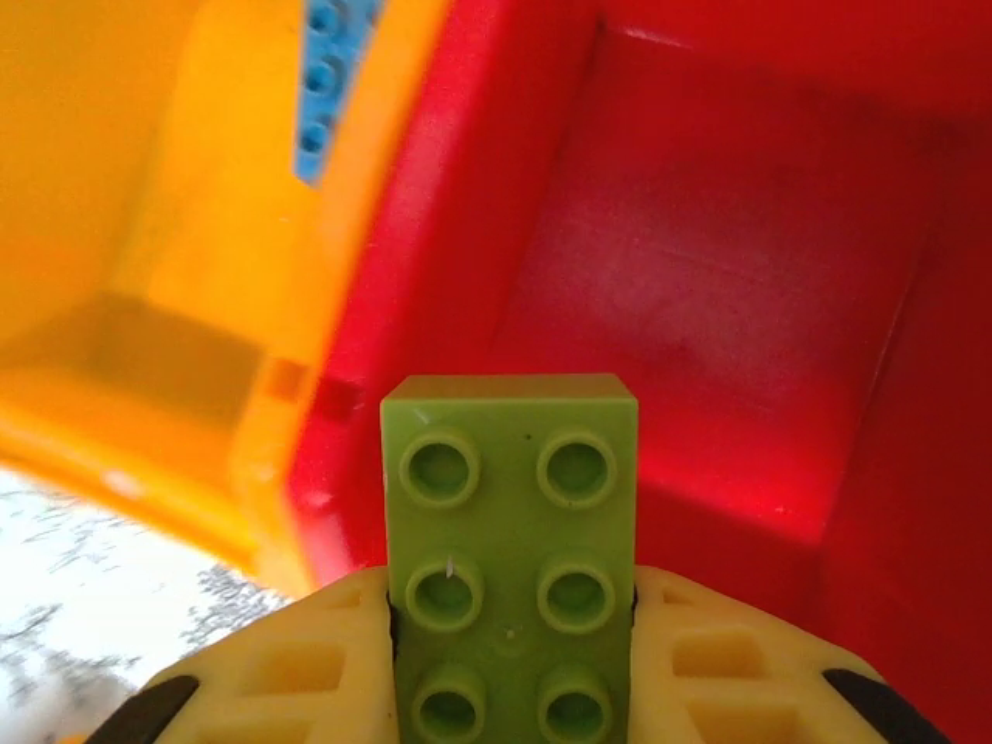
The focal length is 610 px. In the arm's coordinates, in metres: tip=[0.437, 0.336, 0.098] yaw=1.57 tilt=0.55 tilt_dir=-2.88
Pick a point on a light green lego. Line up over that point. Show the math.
Light green lego: pixel (512, 471)
Spot straight below the gripper: (508, 602)
Offset right in the picture ≈ 0.004 m
Offset up in the picture ≈ 0.022 m
Picture right, in the arm's axes = (cos(yaw), sin(yaw)) = (cos(1.57), sin(1.57)) = (0.001, 1.000)
Picture up, in the arm's axes = (-sin(yaw), cos(yaw)) = (-1.000, 0.001)
Move = offset right × picture right + offset up × picture up = 0.004 × (0.001, 1.000) + 0.022 × (-1.000, 0.001) = (-0.022, 0.004) m
New position = tip + move = (0.437, 0.336) + (-0.022, 0.004) = (0.415, 0.340) m
Distance to move = √((-0.022)² + 0.004²) = 0.022 m
Already lined up (within 0.02 m)? 0.022 ≥ 0.02, so no
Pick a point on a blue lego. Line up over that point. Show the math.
Blue lego: pixel (338, 27)
Spot straight below the gripper: (508, 602)
Offset right in the picture ≈ -0.049 m
Offset up in the picture ≈ 0.132 m
Picture right, in the arm's axes = (cos(yaw), sin(yaw)) = (cos(1.57), sin(1.57)) = (0.001, 1.000)
Picture up, in the arm's axes = (-sin(yaw), cos(yaw)) = (-1.000, 0.001)
Move = offset right × picture right + offset up × picture up = -0.049 × (0.001, 1.000) + 0.132 × (-1.000, 0.001) = (-0.132, -0.049) m
New position = tip + move = (0.437, 0.336) + (-0.132, -0.049) = (0.305, 0.287) m
Distance to move = √((-0.132)² + (-0.049)²) = 0.141 m
Already lined up (within 0.02 m)? 0.141 ≥ 0.02, so no
